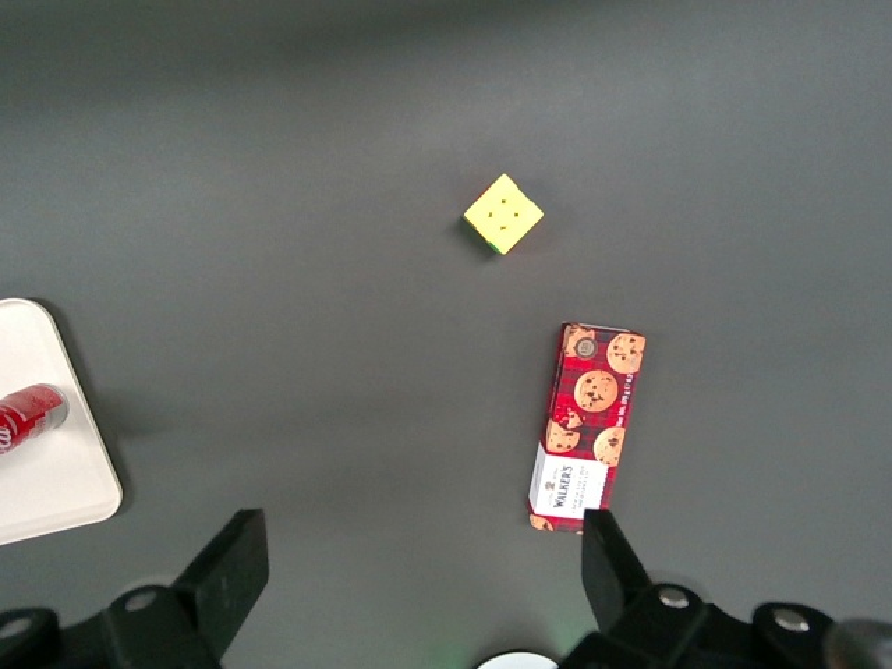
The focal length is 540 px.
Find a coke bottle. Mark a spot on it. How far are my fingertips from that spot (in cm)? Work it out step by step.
Where the fingertips would meet: pixel (419, 519), depth ~ 15.5 cm
Coke bottle: pixel (28, 420), depth ~ 52.3 cm
Forward = object depth - fingertip depth = 52.3 - 15.5 = 36.8 cm
Right of the fingertips ~ -40.8 cm
Down from the fingertips ~ 3.1 cm
Distance = sqrt(forward**2 + right**2 + down**2) = sqrt(36.8**2 + (-40.8)**2 + 3.1**2) = 55.0 cm
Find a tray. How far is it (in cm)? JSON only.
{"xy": [56, 481], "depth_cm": 61.5}
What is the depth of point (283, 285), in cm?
58.4
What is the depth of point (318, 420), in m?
0.62
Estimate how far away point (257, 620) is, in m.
0.67
